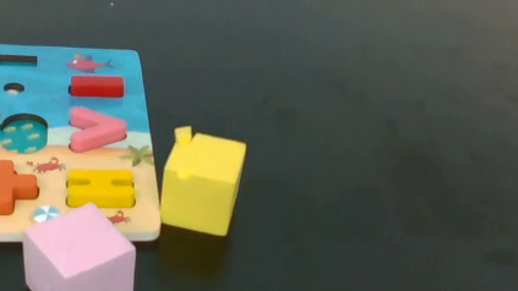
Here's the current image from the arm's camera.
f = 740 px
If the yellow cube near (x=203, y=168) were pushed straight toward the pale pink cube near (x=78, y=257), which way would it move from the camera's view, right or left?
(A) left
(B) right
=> A
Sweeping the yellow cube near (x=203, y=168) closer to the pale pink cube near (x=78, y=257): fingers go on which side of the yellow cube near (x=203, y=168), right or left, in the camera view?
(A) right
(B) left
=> A
